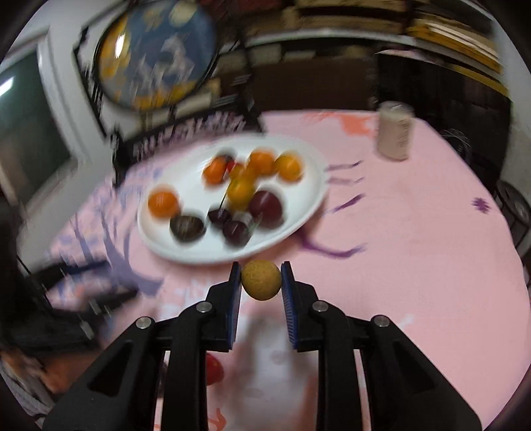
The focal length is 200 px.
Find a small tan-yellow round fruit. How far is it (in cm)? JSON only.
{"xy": [261, 279], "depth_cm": 11.0}
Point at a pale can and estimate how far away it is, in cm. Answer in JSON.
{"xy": [395, 131], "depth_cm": 24.9}
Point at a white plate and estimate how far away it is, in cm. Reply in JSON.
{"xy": [298, 218], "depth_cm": 19.9}
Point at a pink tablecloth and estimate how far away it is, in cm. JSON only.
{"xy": [414, 265], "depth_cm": 15.4}
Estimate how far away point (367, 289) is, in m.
0.154
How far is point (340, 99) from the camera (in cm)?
87.9
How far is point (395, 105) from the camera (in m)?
0.245
